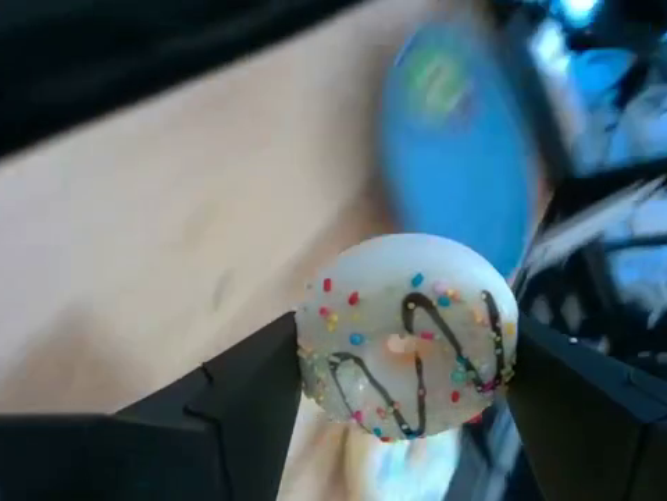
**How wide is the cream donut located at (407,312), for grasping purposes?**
It measures about 4 cm.

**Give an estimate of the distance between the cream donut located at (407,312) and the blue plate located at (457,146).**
Best guess: 30 cm.

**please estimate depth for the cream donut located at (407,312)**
Estimated at 9 cm.

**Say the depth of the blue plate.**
36 cm or so.

